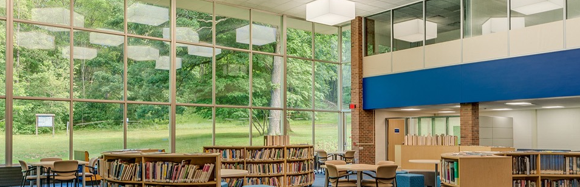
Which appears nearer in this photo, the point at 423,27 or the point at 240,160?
the point at 240,160

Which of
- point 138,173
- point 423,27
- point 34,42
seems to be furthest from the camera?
point 423,27

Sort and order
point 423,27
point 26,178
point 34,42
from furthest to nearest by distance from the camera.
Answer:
1. point 423,27
2. point 34,42
3. point 26,178

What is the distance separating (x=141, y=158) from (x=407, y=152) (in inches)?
349

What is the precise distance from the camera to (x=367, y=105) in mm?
17752

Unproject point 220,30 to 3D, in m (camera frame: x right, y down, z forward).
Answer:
(-2.13, -1.93, 16.16)

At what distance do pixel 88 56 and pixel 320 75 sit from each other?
811 cm

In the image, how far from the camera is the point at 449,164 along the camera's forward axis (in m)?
6.48

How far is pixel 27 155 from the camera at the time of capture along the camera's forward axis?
12.8 meters

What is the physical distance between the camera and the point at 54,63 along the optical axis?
13.2 meters

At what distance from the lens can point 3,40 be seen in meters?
12.5

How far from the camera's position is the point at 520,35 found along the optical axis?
13066 millimetres

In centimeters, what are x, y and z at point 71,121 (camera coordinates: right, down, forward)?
(-554, 71, 1345)

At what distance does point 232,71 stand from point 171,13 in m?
2.64

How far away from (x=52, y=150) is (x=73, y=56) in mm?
2399

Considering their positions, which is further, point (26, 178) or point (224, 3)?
point (224, 3)

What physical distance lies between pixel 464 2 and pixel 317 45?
5.74m

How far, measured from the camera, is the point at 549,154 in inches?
293

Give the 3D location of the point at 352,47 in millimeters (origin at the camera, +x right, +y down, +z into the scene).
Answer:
(2145, -1562, 18104)

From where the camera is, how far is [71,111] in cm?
1346

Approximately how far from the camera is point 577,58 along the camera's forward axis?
1185 centimetres

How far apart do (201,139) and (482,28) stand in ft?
28.0

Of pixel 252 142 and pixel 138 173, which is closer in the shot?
pixel 138 173
